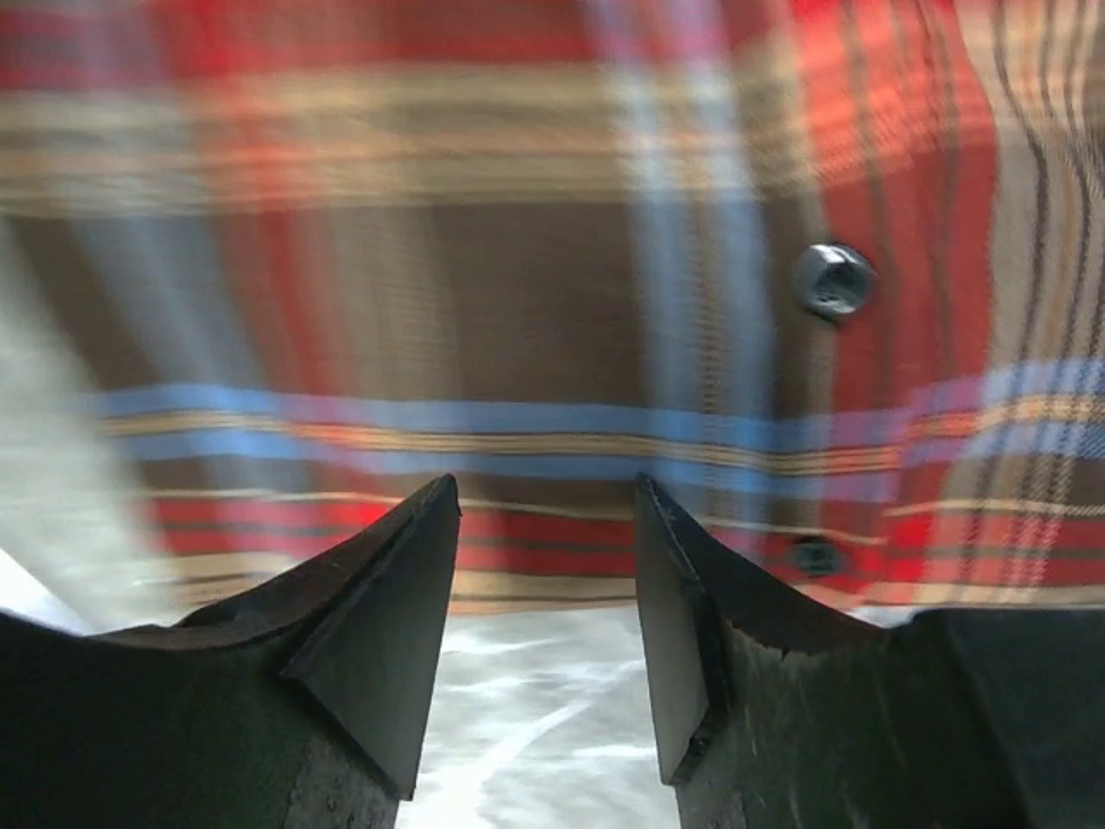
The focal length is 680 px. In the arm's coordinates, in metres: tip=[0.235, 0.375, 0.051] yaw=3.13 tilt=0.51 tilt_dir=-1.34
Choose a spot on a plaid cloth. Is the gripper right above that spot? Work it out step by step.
Plaid cloth: at (354, 249)
Where the gripper would land: (562, 440)
Gap right in the picture ≈ -0.052 m
Gap up in the picture ≈ 0.047 m
Picture right, in the arm's axes = (cos(yaw), sin(yaw)) = (cos(3.13), sin(3.13)) = (-1.000, 0.012)
Picture up, in the arm's axes = (-sin(yaw), cos(yaw)) = (-0.012, -1.000)
Move = gap right × picture right + gap up × picture up = -0.052 × (-1.000, 0.012) + 0.047 × (-0.012, -1.000) = (0.051, -0.048) m
Goal = tip + move = (0.235, 0.375) + (0.051, -0.048) = (0.286, 0.327) m
Length of the move = √(0.051² + (-0.048)²) = 0.070 m
Lined up (within 0.02 m)? 0.070 ≥ 0.02, so no
